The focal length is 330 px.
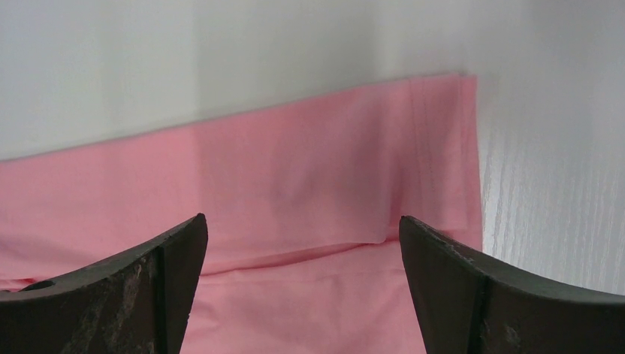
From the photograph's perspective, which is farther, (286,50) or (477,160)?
(286,50)

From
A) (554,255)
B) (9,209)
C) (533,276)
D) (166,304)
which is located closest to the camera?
(533,276)

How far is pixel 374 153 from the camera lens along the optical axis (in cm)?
19.3

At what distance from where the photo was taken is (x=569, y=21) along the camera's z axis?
162 mm

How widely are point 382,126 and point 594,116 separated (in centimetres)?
10.5

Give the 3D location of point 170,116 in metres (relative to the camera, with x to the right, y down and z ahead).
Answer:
(-0.099, -0.043, 0.227)

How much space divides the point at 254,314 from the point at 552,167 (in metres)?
0.201

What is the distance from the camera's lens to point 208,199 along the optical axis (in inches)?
8.85

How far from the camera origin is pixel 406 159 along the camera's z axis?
0.619 ft

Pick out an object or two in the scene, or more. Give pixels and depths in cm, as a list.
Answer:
- pink cloth [293, 168]: 20.7 cm

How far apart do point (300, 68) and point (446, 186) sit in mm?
112

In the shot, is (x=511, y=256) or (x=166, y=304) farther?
(x=511, y=256)

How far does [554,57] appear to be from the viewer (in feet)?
0.542

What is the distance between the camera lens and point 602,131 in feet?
0.534

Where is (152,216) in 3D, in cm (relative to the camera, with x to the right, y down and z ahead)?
(-11.8, 2.9, 23.8)

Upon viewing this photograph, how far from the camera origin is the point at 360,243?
0.657 ft

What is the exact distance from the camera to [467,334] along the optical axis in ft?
0.284

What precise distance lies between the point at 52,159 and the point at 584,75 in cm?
36.1
